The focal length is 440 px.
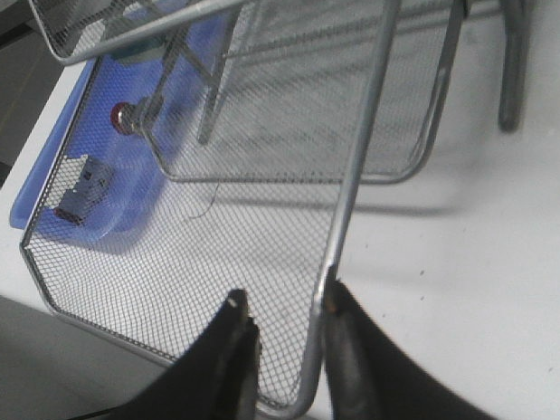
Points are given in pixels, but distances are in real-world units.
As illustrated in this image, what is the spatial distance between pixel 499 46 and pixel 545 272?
0.151m

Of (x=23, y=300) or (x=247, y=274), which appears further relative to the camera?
(x=23, y=300)

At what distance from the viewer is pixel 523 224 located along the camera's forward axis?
23.9cm

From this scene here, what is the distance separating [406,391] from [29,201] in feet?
1.980

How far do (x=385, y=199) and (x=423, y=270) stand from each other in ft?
0.180

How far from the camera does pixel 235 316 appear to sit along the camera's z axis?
9.5 cm

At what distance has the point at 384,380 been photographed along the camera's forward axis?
0.234 ft

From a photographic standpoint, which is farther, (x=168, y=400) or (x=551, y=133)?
(x=551, y=133)

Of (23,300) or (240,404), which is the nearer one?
(240,404)

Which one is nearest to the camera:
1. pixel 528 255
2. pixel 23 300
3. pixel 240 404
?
pixel 240 404

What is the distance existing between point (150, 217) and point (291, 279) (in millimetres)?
184

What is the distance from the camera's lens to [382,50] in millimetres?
184

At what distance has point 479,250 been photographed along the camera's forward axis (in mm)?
247

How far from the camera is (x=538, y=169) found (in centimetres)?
24.6

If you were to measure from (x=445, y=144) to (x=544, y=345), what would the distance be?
12.9 centimetres

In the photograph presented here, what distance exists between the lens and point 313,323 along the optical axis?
0.165 m

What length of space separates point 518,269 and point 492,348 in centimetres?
4.3

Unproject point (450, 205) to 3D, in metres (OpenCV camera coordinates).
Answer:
(0.102, -0.003, 0.266)

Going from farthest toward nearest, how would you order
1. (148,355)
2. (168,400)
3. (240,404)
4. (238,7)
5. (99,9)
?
(99,9), (148,355), (238,7), (240,404), (168,400)

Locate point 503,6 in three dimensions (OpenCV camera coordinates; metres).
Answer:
(0.129, -0.118, 0.257)

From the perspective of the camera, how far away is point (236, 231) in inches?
14.32

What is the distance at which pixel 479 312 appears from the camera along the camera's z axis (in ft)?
0.770

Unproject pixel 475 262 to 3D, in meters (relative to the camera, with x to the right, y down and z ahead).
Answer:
(0.107, 0.028, 0.246)
